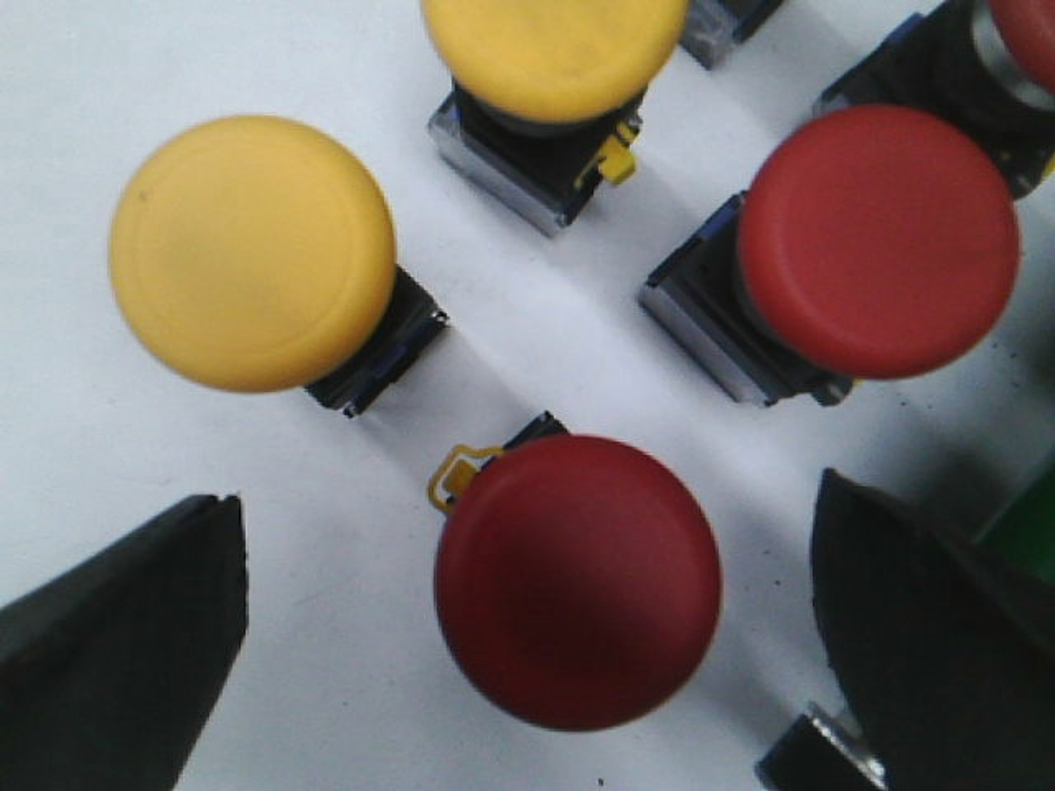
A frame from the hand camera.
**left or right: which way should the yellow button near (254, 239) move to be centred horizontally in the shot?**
right

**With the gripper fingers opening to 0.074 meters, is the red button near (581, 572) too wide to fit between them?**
no

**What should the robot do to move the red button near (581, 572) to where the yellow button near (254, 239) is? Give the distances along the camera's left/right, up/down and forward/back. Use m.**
0.043 left, then 0.044 up, then 0.001 forward

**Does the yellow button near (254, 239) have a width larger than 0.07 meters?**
no

